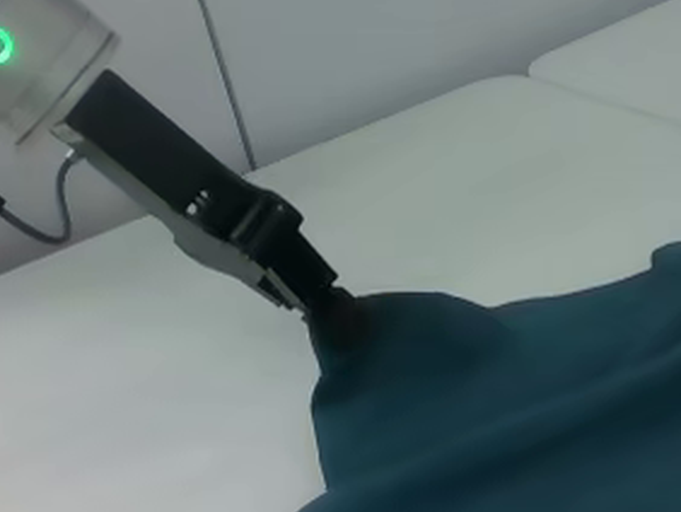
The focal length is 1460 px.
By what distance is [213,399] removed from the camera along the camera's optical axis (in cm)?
59.9

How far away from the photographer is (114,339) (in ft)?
2.215

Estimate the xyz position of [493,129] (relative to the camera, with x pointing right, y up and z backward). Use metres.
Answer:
(0.083, 0.068, -0.785)

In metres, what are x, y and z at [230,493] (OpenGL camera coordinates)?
(-0.039, -0.085, -0.532)

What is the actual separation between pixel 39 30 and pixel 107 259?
288mm

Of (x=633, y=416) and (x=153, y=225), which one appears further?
(x=153, y=225)

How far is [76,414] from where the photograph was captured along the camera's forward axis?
621mm

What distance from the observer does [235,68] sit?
0.821 metres

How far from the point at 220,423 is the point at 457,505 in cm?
13.6

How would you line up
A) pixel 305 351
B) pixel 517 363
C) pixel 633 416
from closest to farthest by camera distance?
1. pixel 633 416
2. pixel 517 363
3. pixel 305 351

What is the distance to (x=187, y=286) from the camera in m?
0.707

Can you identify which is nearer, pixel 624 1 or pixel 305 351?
pixel 305 351

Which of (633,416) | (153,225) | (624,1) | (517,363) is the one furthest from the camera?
(624,1)

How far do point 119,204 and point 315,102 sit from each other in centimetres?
12.6

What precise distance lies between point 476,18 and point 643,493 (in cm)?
46.2

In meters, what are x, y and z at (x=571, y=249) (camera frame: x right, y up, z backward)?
(0.100, 0.003, -0.630)

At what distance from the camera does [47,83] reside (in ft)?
1.613

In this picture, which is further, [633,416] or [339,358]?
[339,358]

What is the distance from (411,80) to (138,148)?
0.378 meters

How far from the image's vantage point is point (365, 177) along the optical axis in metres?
0.775

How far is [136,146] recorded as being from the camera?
0.510 meters

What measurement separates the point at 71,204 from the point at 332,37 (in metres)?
0.175

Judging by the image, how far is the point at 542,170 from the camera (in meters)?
0.716
